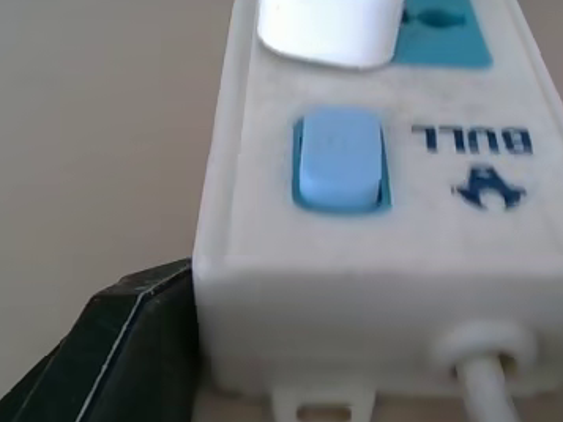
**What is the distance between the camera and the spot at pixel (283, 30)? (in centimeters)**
Estimated at 10.5 centimeters.

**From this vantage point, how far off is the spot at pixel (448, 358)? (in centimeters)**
The camera is 8.7 centimeters from the spot at pixel (448, 358).

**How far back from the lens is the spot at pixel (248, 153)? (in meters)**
0.092 meters or so.

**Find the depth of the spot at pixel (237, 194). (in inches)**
About 3.4 inches.

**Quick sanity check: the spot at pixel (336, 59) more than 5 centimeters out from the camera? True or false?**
true

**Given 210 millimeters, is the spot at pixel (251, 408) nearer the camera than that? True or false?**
true

